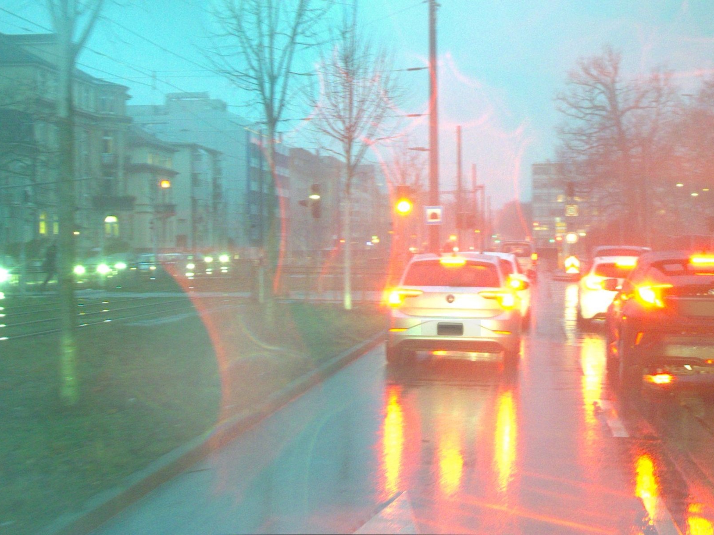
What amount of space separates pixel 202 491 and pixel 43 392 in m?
5.89

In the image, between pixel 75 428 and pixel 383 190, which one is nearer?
pixel 75 428

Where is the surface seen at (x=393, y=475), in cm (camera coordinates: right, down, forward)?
(45, 255, 1884)

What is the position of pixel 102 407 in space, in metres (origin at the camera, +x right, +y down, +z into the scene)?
(-2.13, 1.17, 12.80)

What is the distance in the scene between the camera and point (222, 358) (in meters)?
19.8

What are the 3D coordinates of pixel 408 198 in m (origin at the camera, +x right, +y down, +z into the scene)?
(1.67, -2.22, 49.61)

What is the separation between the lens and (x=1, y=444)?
1099cm

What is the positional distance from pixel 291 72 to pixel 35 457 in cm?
1341

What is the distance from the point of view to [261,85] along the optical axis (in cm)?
2272

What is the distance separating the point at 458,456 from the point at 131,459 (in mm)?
9350

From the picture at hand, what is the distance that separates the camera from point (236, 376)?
53.3ft

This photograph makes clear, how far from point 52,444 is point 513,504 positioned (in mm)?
9046

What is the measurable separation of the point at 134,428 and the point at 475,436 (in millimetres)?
7709

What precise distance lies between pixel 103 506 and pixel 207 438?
290 cm

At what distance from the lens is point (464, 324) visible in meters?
18.9

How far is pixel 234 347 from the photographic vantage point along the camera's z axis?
2170cm

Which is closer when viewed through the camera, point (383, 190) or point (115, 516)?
point (115, 516)

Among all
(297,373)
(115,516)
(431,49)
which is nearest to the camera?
(115,516)

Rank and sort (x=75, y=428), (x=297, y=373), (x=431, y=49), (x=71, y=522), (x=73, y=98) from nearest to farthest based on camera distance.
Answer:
(x=71, y=522) → (x=75, y=428) → (x=73, y=98) → (x=297, y=373) → (x=431, y=49)

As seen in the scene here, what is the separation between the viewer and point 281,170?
22.8 m

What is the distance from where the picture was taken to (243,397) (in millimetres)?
13893

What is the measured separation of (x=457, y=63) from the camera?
4921 cm

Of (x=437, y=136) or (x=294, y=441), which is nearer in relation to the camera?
(x=294, y=441)
